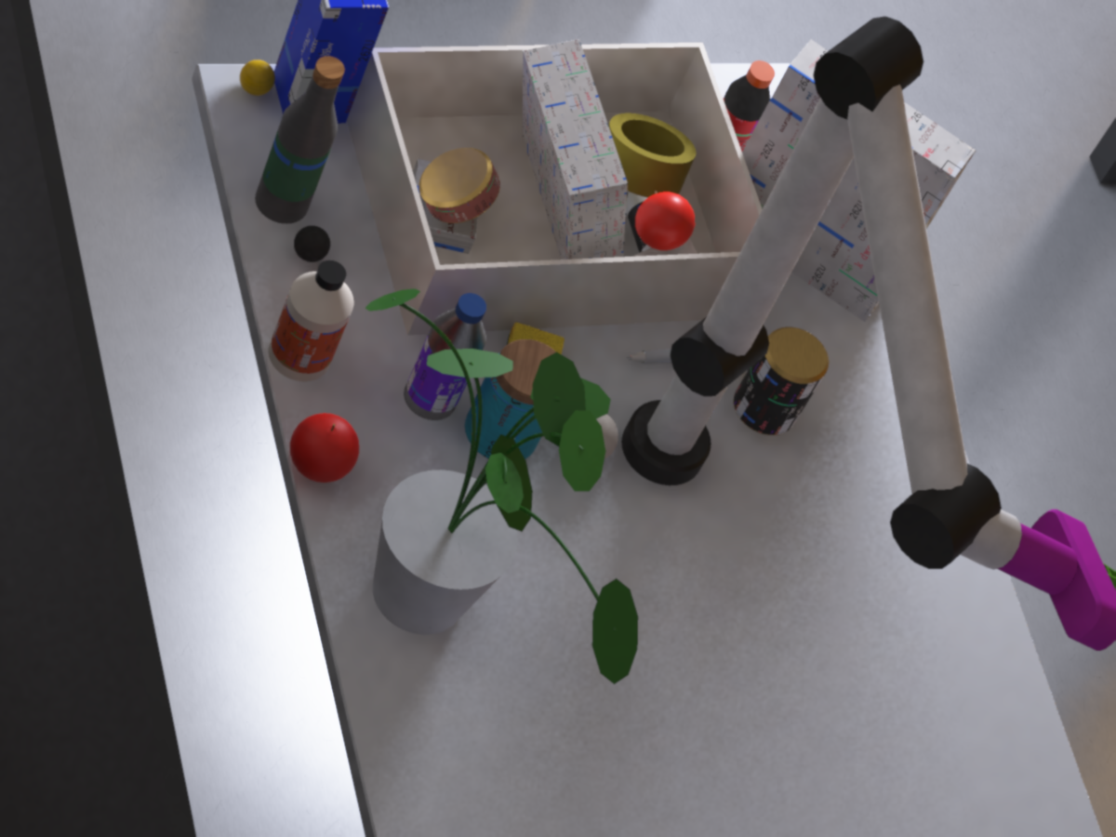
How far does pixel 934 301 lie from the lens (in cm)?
294.6

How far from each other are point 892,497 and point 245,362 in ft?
4.17

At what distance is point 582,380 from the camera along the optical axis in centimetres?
307.0

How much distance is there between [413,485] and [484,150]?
1.897 feet

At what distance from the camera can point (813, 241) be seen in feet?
11.89

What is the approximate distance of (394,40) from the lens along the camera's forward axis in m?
4.92

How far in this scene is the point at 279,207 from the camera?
11.416 feet

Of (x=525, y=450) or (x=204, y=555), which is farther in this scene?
(x=204, y=555)

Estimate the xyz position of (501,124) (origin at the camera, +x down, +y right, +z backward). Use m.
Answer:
(-0.336, -0.064, -3.670)

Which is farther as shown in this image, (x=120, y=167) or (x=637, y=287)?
(x=120, y=167)

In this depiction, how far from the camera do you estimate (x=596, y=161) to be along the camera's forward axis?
345.4 cm

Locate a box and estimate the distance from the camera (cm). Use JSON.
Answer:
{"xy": [330, 37], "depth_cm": 346.8}

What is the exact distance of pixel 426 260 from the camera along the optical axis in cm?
339.6

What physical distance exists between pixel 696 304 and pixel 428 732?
0.64m

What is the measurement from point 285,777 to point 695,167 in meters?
1.02

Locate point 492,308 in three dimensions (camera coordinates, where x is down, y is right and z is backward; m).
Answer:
(-0.119, -0.071, -3.463)

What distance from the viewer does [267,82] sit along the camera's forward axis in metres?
3.57
